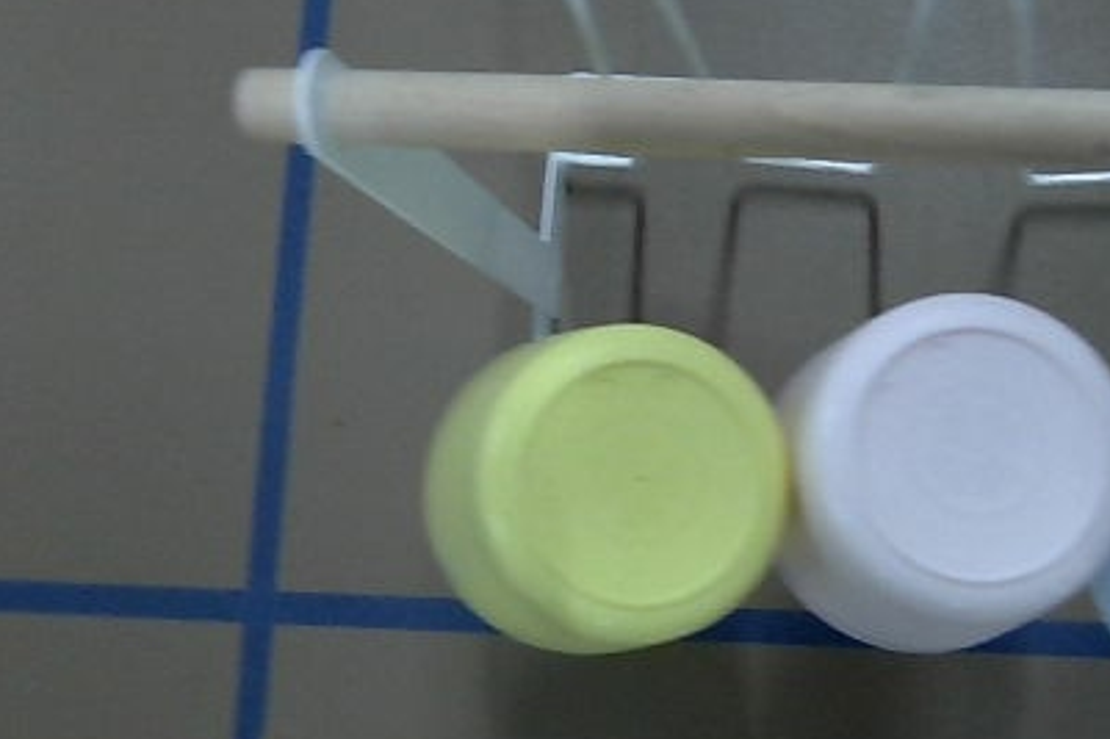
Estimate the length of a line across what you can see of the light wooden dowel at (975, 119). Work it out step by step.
Actual size ~ 1.1 cm
Edge pixels: (975, 160), (976, 90)
Size in pixels = sqrt((976 - 975)**2 + (160 - 90)**2) = 70 px
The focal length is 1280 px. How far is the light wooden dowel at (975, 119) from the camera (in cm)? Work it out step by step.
Distance from the camera = focal length * actual size / size in pixels = 1280 * 1.1 / 70 = 20.1 cm
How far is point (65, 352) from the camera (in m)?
0.415
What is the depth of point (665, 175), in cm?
39.9
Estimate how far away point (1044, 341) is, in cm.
22.1
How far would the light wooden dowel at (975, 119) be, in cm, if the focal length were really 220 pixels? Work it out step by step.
Distance from the camera = focal length * actual size / size in pixels = 220 * 1.1 / 70 = 3.5 cm
